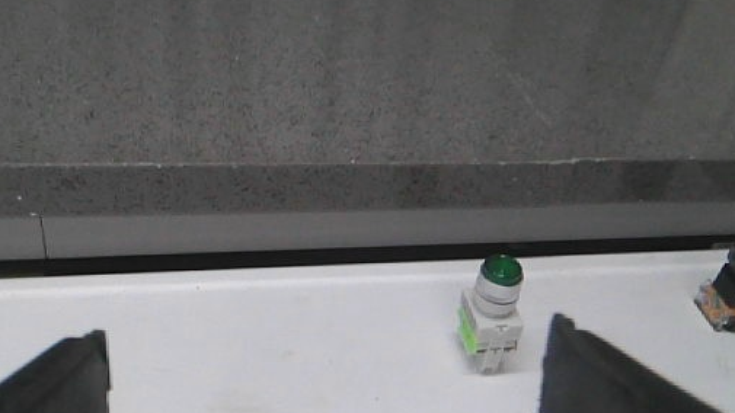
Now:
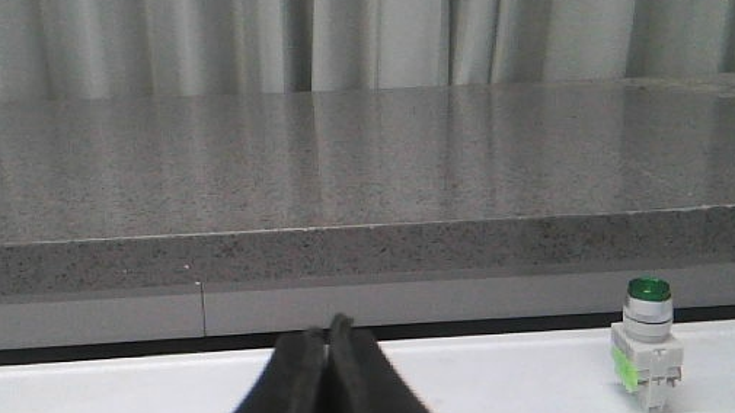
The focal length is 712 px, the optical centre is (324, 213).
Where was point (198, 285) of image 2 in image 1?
[35, 216]
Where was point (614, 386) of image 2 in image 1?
[458, 340]
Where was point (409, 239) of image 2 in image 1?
[274, 179]
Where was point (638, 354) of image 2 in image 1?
[481, 329]
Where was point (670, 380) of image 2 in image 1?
[506, 349]
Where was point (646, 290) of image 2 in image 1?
[500, 273]
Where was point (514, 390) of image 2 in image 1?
[363, 340]
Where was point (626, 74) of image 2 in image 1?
out of view
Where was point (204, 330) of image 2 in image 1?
[47, 254]
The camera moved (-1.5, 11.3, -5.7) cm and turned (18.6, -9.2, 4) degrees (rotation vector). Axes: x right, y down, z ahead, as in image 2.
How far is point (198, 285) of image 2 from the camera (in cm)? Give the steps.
Same point in image 1: (35, 216)
Lens distortion: small
With the camera's turn undone = (35, 216) rotated by (-18.6, 9.2, -4) degrees = (158, 467)
Parallax in y = 467 - 285 = 182 px
Pixels from centre = 467 - 213 = 254 px
Depth = (focal length * move down - pixels from centre * move ahead) / parallax = (712 * 11.3 - 254 * (-5.7)) / 182 = (8045.6 - (-1447.8)) / 182 = 9493.4 / 182 = 52.2 cm
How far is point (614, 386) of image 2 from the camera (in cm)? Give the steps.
Same point in image 1: (458, 340)
Lens distortion: small
With the camera's turn undone = (458, 340) rotated by (-18.6, 9.2, -4) degrees = (626, 601)
Parallax in y = 601 - 386 = 215 px
Pixels from centre = 601 - 213 = 388 px
Depth = (focal length * move down - pixels from centre * move ahead) / parallax = (712 * 11.3 - 388 * (-5.7)) / 215 = (8045.6 - (-2211.6)) / 215 = 10257.2 / 215 = 47.7 cm
